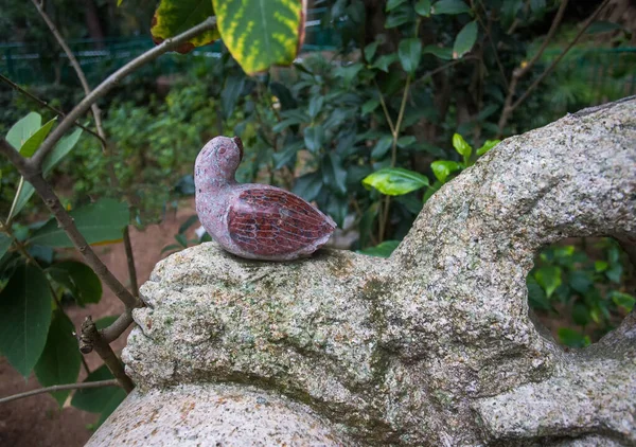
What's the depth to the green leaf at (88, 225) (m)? 0.652
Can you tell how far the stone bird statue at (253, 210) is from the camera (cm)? 55.2
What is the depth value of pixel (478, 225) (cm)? 52.5
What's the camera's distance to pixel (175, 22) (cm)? 46.2
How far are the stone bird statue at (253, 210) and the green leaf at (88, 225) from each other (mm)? 195
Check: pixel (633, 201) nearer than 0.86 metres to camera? Yes
